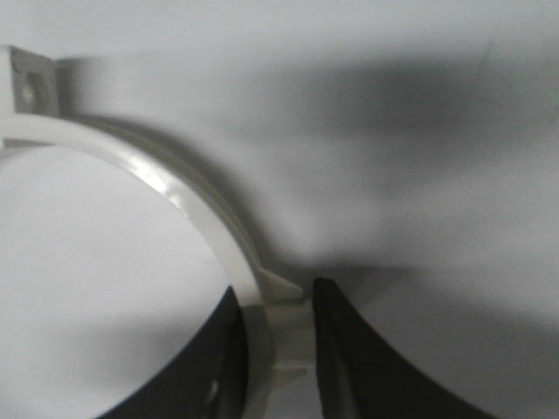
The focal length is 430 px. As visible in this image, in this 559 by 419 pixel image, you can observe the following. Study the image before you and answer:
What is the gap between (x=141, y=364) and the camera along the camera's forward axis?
129 mm

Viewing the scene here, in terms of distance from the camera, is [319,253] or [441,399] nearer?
[441,399]

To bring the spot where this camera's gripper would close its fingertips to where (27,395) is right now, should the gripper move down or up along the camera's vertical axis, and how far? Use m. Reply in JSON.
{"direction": "down", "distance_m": 0.028}

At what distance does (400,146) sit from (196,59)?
0.06 metres

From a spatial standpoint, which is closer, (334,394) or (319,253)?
(334,394)

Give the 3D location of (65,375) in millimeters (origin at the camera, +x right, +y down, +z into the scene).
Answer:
(-64, 53, 131)

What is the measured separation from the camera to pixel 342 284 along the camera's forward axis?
123 mm

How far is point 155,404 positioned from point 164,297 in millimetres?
63

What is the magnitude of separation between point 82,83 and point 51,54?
11 mm

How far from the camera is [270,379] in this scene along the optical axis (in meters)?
0.08

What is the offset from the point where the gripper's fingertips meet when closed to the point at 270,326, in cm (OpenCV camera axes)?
(-0.4, -0.6, -2.7)

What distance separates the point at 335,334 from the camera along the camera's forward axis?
0.08 meters

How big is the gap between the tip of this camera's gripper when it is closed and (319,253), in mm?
20

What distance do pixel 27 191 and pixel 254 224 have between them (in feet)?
0.21

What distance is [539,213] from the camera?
118mm

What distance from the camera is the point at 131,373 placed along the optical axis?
0.13 metres

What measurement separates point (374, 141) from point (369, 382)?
0.221ft

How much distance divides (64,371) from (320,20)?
0.13m

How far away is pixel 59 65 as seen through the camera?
0.12 metres

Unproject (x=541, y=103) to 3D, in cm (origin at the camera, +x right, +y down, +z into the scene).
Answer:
(7.0, -2.5, 11.4)

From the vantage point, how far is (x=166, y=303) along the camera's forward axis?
0.13m

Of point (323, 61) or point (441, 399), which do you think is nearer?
point (441, 399)

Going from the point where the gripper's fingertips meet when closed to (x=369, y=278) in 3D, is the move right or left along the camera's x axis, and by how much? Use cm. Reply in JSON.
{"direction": "right", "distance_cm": 2.3}

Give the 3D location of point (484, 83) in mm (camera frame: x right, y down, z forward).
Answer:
(55, -31, 114)

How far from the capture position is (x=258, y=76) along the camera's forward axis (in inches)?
4.59
